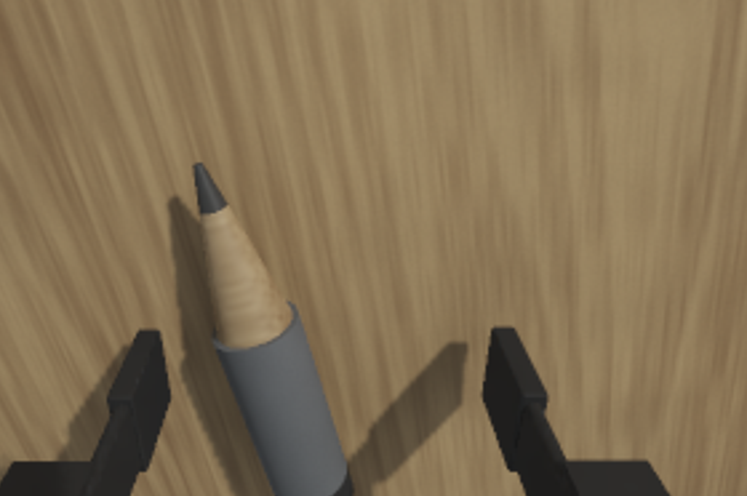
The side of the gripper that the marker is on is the left.
